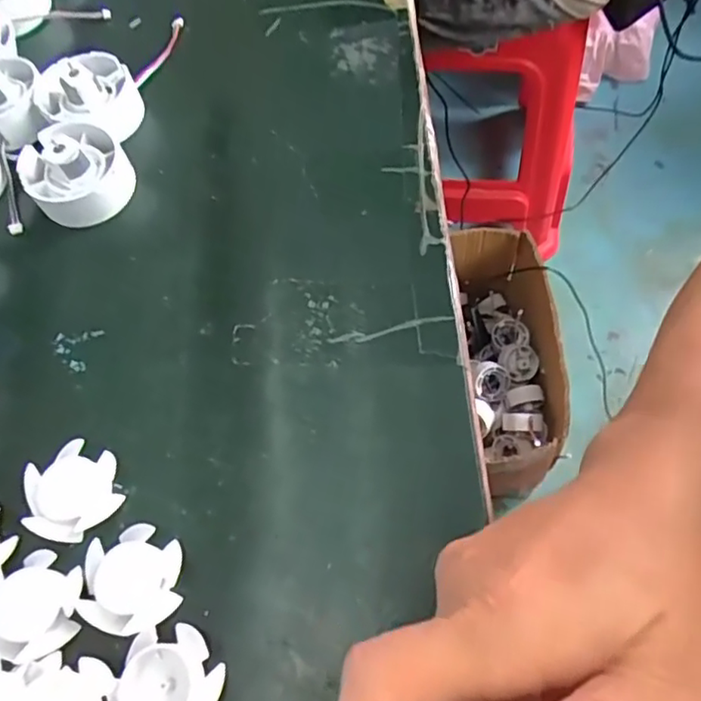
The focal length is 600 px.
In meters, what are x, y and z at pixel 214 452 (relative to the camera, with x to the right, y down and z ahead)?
(-0.061, 0.046, 0.268)

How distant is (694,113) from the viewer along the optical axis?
3.936ft

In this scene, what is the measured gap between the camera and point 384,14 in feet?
1.226

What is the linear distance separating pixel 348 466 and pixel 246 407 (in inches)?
2.14

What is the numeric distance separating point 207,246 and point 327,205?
0.221 ft

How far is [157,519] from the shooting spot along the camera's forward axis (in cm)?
25.9

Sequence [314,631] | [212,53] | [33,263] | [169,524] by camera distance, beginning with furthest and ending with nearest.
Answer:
[212,53]
[33,263]
[169,524]
[314,631]

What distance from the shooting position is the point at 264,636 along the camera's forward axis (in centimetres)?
23.2

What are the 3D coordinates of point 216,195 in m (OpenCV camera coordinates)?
(-0.074, -0.085, 0.331)

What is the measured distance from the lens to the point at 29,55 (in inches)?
17.00

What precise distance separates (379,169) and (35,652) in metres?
0.272

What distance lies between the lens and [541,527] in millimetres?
177

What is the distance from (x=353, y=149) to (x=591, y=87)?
1180 mm

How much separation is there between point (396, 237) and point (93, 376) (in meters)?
0.165

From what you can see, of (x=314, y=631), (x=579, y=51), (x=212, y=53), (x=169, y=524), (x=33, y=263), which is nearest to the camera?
(x=314, y=631)

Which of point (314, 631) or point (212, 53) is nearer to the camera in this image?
point (314, 631)

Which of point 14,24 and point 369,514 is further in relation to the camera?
point 14,24

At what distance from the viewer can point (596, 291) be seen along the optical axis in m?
1.080

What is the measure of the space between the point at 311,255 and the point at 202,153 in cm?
10.1

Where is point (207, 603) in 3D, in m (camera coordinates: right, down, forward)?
(-0.058, 0.102, 0.241)

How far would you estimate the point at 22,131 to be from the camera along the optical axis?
0.352 meters

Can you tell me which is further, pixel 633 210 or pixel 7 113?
pixel 633 210

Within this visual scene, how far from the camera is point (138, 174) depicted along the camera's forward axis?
34.7 centimetres
